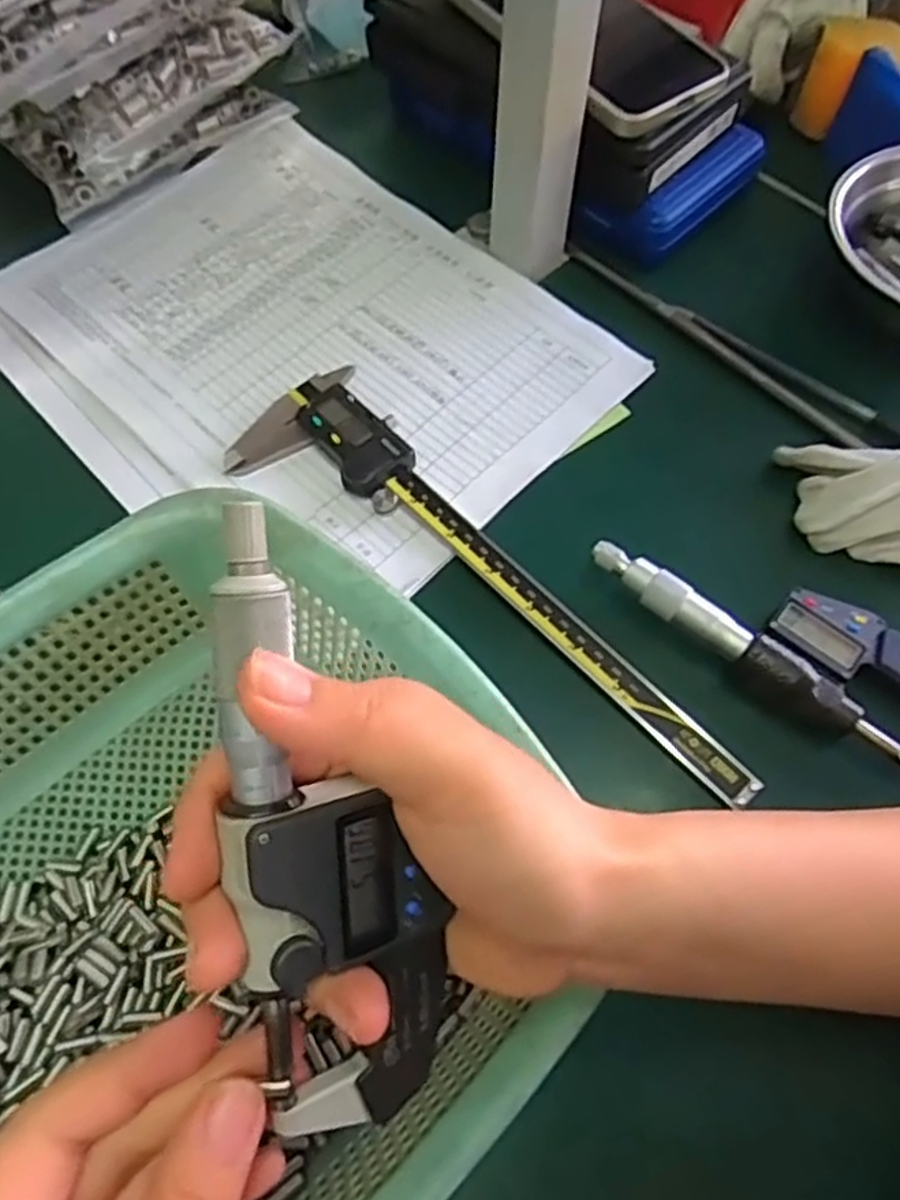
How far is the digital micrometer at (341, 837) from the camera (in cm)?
20.2
